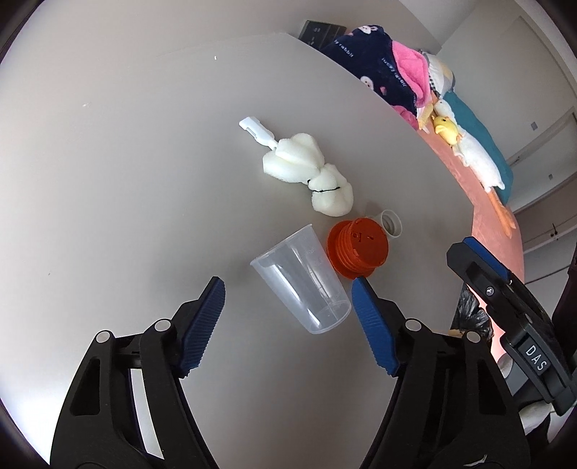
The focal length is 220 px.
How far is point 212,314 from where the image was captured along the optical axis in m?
0.094

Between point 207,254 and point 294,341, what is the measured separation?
79 mm

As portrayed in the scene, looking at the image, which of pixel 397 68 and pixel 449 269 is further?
pixel 397 68

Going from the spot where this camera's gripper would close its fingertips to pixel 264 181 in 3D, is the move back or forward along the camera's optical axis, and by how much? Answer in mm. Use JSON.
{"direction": "forward", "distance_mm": 37}

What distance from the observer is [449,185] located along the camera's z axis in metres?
0.285

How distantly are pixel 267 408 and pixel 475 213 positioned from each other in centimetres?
131.7

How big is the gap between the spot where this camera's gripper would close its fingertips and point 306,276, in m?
0.016

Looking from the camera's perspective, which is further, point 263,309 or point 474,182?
point 474,182

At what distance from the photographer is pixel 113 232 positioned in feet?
0.374

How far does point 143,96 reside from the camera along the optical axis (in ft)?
0.517

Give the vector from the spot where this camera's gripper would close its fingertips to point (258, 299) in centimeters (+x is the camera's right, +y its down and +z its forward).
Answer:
(-1.9, 0.9, 0.4)

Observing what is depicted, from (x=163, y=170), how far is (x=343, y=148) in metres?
0.172

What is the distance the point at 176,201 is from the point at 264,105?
135mm

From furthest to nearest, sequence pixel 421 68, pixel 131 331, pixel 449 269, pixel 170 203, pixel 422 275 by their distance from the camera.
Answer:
pixel 421 68 → pixel 449 269 → pixel 422 275 → pixel 170 203 → pixel 131 331

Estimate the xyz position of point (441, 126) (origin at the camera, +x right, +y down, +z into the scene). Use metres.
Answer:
(0.927, -0.630, 1.013)

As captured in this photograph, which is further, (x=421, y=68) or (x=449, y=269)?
(x=421, y=68)

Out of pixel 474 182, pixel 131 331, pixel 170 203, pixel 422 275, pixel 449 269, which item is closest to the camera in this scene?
pixel 131 331

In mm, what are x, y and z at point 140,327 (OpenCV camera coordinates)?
(-89, 58, 102)

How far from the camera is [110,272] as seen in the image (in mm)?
105

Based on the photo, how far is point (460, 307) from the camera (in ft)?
1.220

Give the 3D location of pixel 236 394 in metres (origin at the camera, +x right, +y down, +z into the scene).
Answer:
(-0.033, 0.101, 0.106)

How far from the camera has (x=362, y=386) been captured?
0.133 meters

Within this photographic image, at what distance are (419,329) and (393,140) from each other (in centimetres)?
26.7

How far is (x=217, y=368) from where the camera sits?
110 millimetres

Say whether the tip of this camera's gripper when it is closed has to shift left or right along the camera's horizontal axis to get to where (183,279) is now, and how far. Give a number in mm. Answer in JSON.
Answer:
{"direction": "left", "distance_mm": 64}

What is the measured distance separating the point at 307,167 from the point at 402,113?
0.367 meters

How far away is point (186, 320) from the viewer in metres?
0.076
